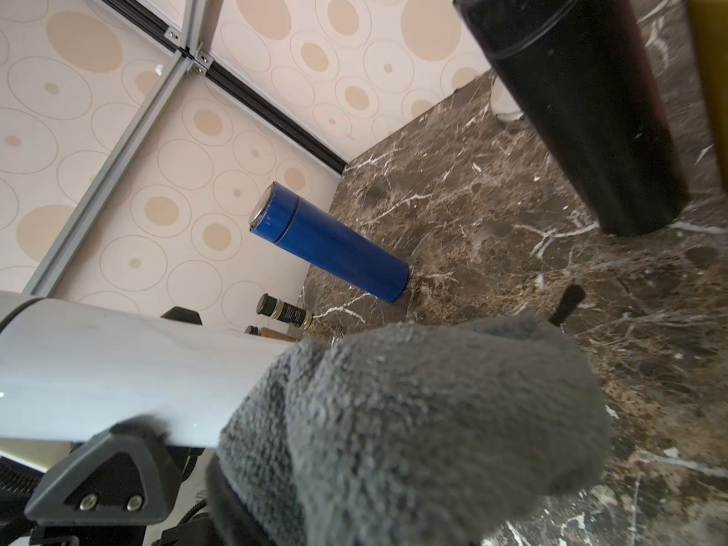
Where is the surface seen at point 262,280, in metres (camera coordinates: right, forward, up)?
(-0.249, 0.777, -0.016)

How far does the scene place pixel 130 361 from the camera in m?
0.16

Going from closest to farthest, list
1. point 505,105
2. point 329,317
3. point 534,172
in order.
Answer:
point 534,172 < point 505,105 < point 329,317

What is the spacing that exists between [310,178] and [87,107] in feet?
1.51

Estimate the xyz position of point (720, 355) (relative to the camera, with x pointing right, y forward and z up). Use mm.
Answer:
(227, 178, -49)

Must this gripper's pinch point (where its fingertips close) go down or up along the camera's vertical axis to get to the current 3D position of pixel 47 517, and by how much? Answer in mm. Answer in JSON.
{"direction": "down", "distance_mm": 66}

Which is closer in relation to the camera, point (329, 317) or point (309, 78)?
point (329, 317)

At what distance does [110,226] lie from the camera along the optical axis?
0.62 metres

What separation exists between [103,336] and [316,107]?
0.72 metres

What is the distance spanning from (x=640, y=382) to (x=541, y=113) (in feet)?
0.62

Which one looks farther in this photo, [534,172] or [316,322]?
[316,322]

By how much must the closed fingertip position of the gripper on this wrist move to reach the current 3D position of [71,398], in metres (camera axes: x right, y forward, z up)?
(-0.144, 0.058, -0.005)

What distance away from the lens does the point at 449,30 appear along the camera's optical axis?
50.1 cm

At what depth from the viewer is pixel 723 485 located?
160 mm

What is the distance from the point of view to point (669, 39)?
27.4 centimetres

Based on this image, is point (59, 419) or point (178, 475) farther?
point (178, 475)

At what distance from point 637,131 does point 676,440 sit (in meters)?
0.18

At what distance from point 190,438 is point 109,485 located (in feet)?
0.17

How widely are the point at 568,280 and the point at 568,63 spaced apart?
0.603 ft

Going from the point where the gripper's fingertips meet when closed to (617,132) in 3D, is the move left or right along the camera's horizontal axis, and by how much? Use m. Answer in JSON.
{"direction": "right", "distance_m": 0.145}

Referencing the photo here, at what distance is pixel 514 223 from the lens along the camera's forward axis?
0.34m

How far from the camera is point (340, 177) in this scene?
85.5 centimetres

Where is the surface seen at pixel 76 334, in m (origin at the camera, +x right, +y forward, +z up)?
(-0.141, 0.160, -0.028)

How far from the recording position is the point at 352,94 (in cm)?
68.4

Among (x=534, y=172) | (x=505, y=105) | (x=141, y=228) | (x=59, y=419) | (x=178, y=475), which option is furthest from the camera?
(x=141, y=228)

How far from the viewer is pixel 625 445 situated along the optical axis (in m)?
0.20

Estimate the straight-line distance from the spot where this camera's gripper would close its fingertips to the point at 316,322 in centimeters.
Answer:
55.5
